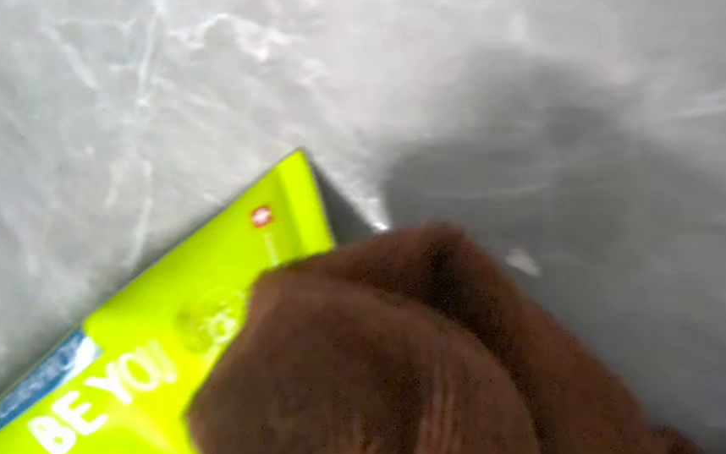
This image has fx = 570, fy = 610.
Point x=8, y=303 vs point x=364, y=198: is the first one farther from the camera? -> yes
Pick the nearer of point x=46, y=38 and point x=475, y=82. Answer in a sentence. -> Point x=475, y=82 is closer to the camera.
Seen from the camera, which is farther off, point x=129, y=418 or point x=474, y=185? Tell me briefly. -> point x=129, y=418
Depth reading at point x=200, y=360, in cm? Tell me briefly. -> Depth: 12.2 centimeters.
